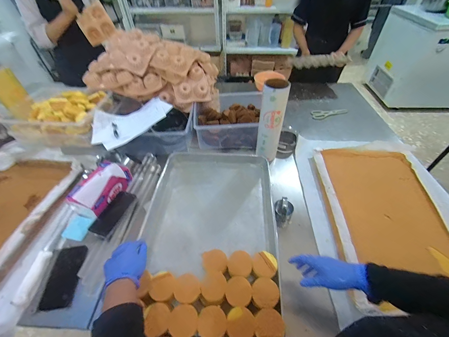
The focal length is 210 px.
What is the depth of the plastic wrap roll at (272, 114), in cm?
79.1
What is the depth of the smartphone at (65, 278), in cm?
59.4
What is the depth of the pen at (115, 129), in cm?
85.0
